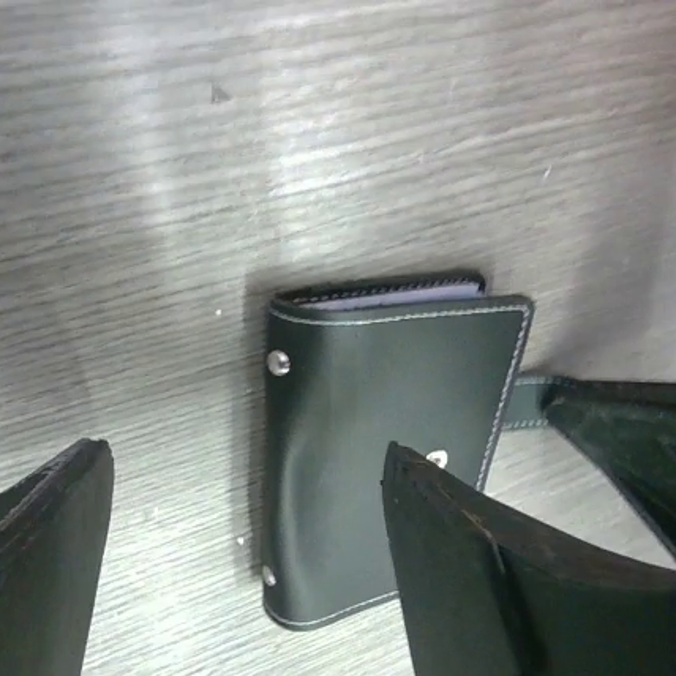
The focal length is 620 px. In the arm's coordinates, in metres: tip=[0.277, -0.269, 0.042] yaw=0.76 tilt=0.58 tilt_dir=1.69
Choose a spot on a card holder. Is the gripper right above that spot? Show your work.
Card holder: pixel (405, 359)
Going straight down, the gripper lands at: (211, 411)
Error right in the image ≈ 0.052 m
Error up in the image ≈ 0.013 m
Image right, in the arm's axes = (cos(yaw), sin(yaw)) = (cos(0.76), sin(0.76)) = (0.725, 0.689)
Image up, in the arm's axes = (-sin(yaw), cos(yaw)) = (-0.689, 0.725)
Move = error right · image right + error up · image up = 0.052 · (0.725, 0.689) + 0.013 · (-0.689, 0.725) = (0.029, 0.045) m
Goal = tip + move = (0.277, -0.269) + (0.029, 0.045) = (0.306, -0.224) m
Length of the move = √(0.029² + 0.045²) = 0.054 m
Lined up (within 0.02 m)? 0.054 ≥ 0.02, so no
